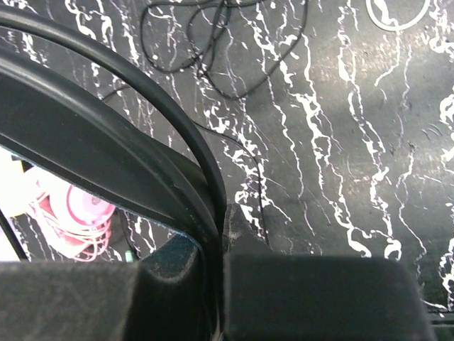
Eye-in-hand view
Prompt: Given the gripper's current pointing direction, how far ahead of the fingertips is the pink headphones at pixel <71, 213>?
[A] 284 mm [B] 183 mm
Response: [B]

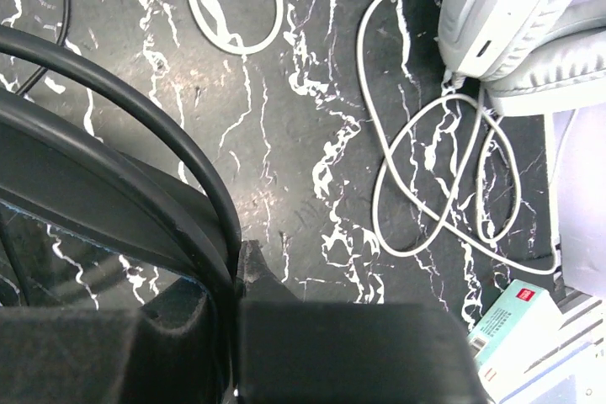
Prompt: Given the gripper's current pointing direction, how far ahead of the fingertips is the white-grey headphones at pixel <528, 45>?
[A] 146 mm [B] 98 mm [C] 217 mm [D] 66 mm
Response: [A]

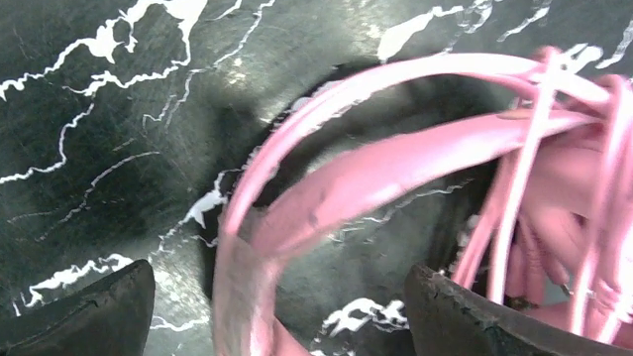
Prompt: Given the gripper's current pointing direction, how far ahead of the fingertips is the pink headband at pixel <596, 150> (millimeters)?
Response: 24 mm

